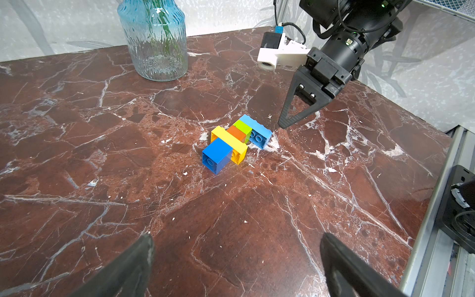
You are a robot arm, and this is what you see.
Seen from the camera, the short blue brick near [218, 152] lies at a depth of 25.8 centimetres.
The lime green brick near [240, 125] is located 21.9 centimetres from the end effector's fingertips.
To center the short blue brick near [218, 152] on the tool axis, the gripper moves 2.8 centimetres to the left and 3.5 centimetres down.
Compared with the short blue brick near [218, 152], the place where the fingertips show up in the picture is lower.
